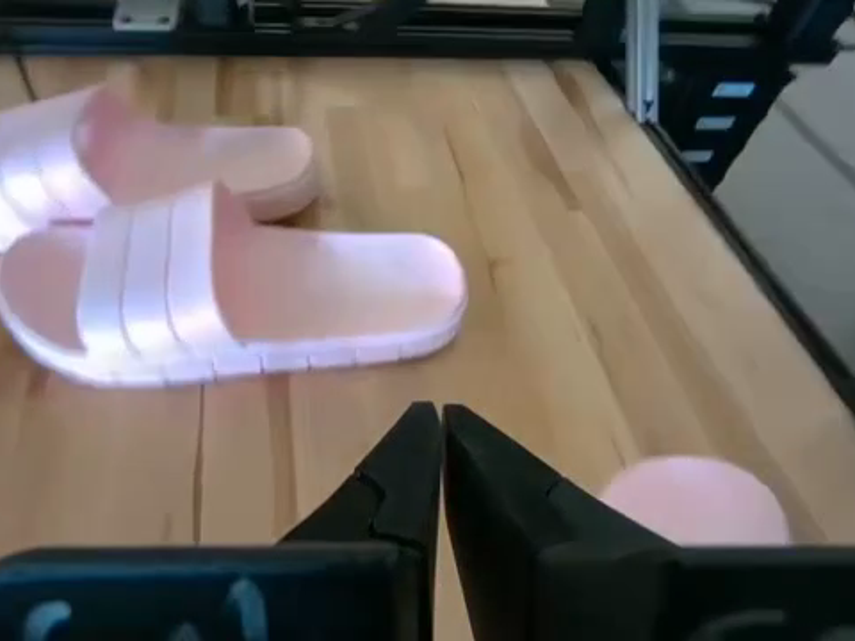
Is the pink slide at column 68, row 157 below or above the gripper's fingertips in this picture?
above
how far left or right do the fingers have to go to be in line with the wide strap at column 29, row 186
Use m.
left 0.208
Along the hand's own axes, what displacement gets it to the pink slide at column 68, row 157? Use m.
left 0.185, up 0.035, forward 0.226
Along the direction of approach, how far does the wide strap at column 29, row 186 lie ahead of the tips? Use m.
0.225
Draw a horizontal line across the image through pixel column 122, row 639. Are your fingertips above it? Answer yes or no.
yes
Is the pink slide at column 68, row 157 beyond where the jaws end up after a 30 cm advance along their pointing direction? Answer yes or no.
no
